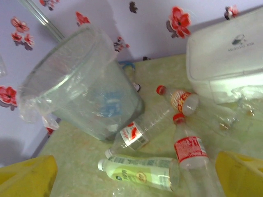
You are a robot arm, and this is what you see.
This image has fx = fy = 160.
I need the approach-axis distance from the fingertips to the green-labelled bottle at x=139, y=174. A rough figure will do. 18cm ahead.
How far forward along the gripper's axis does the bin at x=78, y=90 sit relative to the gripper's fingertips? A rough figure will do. Still 24cm.
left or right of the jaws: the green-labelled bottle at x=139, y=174 Right, judging by the image.
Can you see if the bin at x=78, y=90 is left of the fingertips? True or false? true
